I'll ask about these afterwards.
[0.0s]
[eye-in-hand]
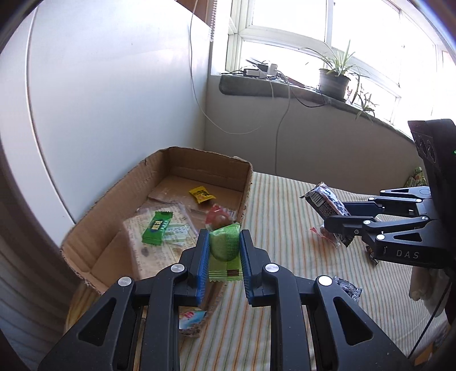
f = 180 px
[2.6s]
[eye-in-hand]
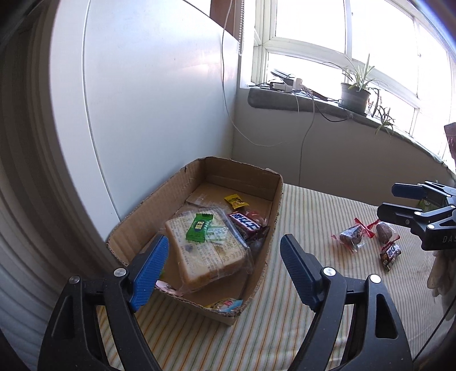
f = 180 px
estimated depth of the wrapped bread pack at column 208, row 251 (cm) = 19
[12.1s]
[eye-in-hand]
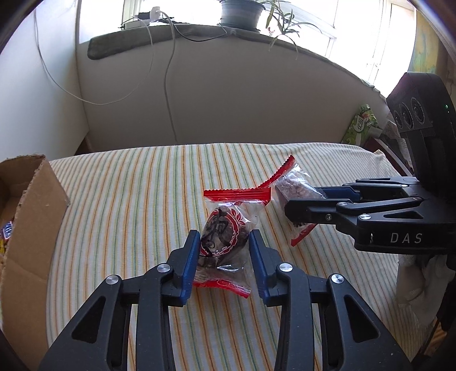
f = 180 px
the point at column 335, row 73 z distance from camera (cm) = 49
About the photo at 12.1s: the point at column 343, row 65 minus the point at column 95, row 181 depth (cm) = 93
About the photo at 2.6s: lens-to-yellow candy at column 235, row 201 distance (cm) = 31
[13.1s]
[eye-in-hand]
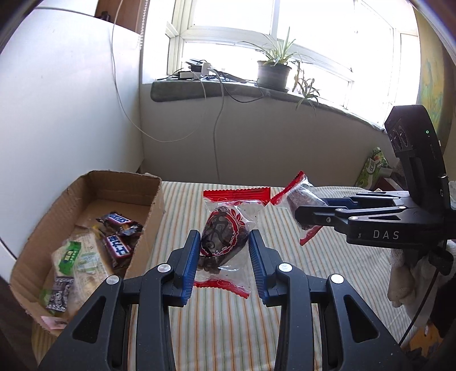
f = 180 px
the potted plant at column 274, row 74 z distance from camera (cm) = 55
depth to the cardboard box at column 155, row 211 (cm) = 22
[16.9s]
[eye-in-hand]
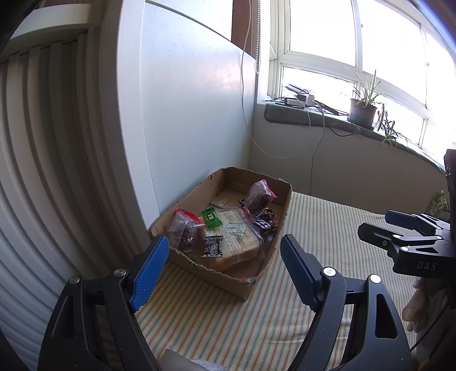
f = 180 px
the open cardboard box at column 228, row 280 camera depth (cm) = 19
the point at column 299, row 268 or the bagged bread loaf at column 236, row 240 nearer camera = point at column 299, row 268
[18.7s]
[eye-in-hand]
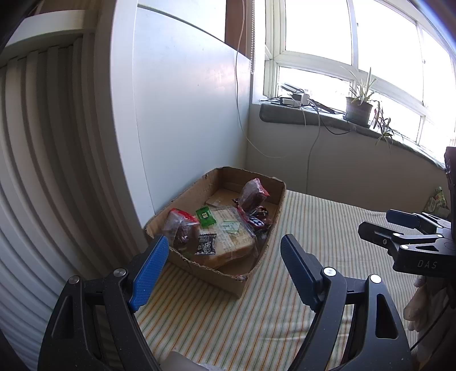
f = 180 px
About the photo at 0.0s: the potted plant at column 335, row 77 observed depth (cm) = 48
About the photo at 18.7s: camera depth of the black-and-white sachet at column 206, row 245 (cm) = 23
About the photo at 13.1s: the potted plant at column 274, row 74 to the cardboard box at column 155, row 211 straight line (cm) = 63
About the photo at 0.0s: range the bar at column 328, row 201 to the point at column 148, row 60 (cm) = 34
